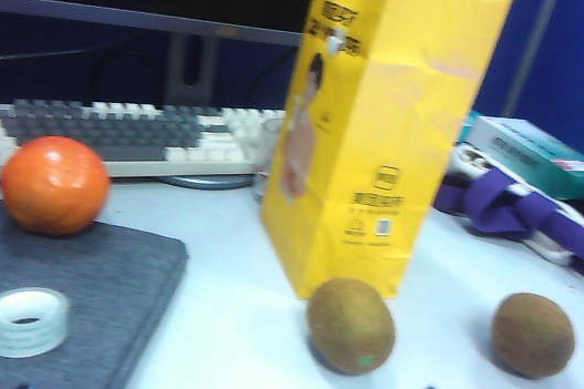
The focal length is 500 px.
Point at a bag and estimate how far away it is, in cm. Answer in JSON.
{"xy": [387, 112], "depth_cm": 36.7}
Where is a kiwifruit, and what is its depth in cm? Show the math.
Pixel: (531, 334)
Endpoints: (519, 376), (545, 297)
Apparent span = √((545 - 519)² + (376 - 297)²) = 83 px
True span ≈ 6.3 cm
Depth = focal length · true span / apparent span = 500 · 6.3 / 83 = 38.0 cm
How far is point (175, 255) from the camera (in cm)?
41.3
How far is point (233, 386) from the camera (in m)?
0.330
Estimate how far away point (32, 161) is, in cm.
37.8
